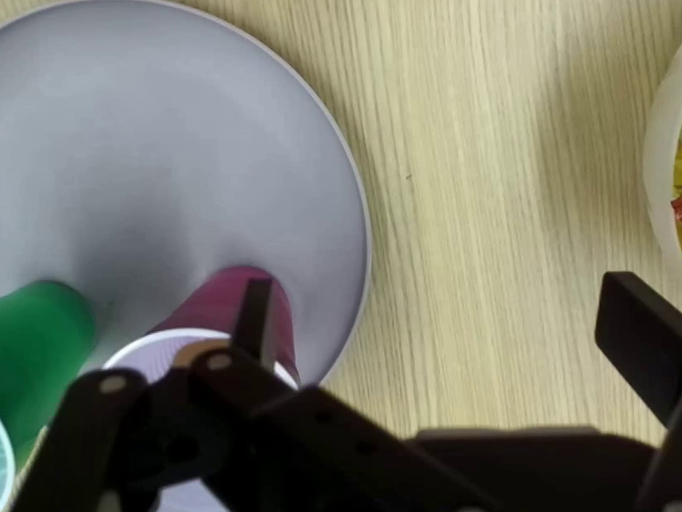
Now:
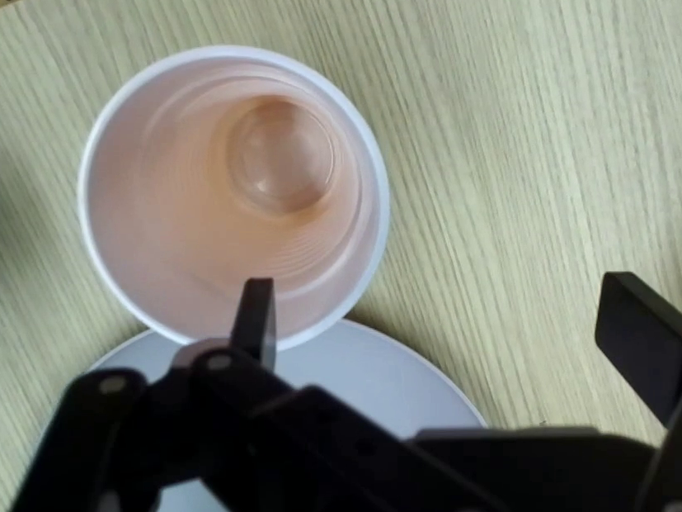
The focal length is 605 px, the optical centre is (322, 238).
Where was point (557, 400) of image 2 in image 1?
[428, 153]
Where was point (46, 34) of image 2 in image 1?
out of view
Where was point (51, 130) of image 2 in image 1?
out of view
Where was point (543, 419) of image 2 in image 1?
[411, 172]
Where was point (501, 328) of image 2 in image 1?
[384, 70]
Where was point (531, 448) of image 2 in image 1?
on the gripper
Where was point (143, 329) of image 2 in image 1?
[41, 21]
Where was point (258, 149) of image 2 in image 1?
out of view
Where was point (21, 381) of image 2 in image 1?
out of view
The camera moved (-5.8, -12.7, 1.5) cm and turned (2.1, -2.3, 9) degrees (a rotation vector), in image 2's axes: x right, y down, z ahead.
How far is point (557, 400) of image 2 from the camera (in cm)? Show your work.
Same point in image 1: (428, 153)
Lens distortion: small
Without the rotation = (428, 153) rotated by (-2.1, 2.3, -9) degrees = (440, 157)
Parallax in y = 157 - 400 = -243 px
Pixels from centre = 157 - 238 = -81 px
Depth = (focal length × move down - pixels from centre × move ahead) / parallax = (605 × (-12.7) - (-81) × 1.5) / (-243) = (-7683.5 - (-121.5)) / (-243) = -7562 / (-243) = 31.1 cm
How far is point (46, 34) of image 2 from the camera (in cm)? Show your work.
Same point in image 1: out of view, so can't triangulate
Depth ≈ 28.5 cm
